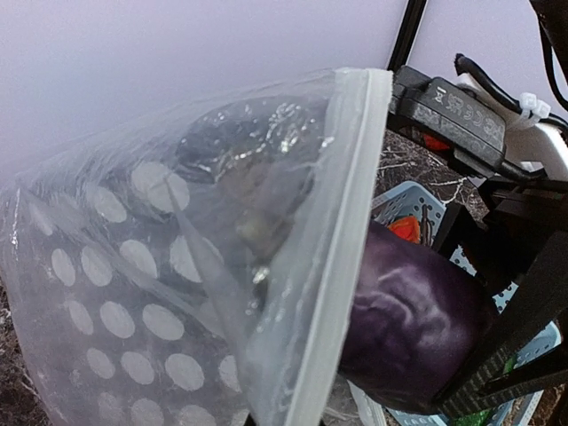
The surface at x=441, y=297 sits 91mm from the camera.
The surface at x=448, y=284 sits 95mm from the camera.
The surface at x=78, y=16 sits 300mm from the camera.
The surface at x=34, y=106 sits 346mm from the camera.
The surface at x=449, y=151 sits 106mm from the camera.
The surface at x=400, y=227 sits 360mm from the camera.
